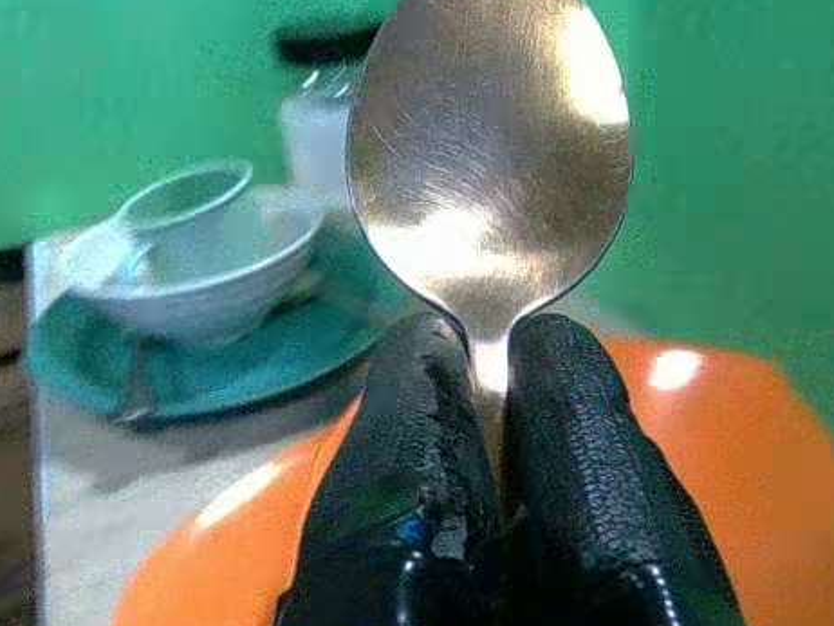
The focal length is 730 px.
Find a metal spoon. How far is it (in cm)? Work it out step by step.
Position in the image: (488, 138)
Opposite edges: (349, 141), (602, 255)
Apparent size = √((602 − 349)² + (255 − 141)²) = 277 px
Physical size ≈ 4.4 cm
Depth = focal length × physical size ÷ apparent size = 730 × 4.4 ÷ 277 = 11.6 cm
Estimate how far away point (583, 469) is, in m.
0.064
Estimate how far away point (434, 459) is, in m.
0.063
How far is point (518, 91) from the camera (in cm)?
11.4
